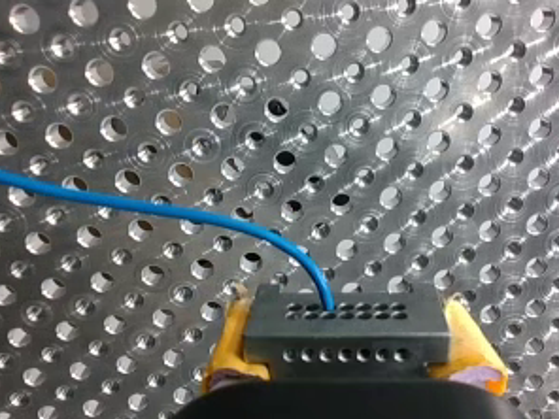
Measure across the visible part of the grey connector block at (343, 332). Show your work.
Actual size ≈ 4.0 cm
Edge pixels: (246, 332), (448, 332)
Size in the image = 448 - 246 = 202 px
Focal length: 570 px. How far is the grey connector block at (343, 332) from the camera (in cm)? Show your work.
Distance = focal length × actual size / size in the image = 570 × 4.0 / 202 = 11.3 cm
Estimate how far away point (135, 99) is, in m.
0.206
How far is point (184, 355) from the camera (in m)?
0.248
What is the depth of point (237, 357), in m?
0.116
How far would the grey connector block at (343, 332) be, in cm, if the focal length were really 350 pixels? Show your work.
Distance = focal length × actual size / size in the image = 350 × 4.0 / 202 = 6.9 cm
